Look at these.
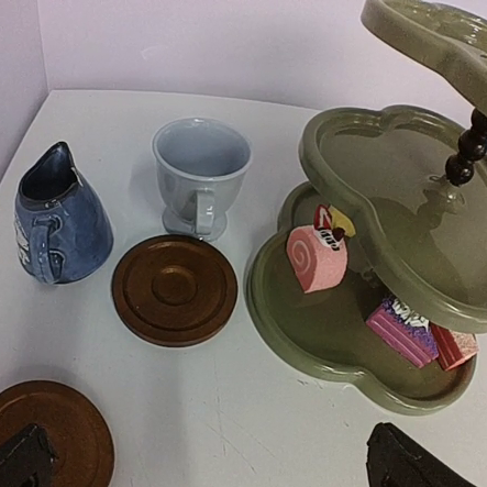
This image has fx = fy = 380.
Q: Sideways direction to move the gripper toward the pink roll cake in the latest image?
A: right
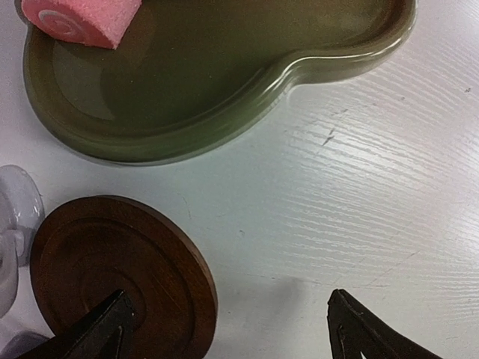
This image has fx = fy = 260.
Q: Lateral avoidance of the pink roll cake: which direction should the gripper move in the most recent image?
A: right
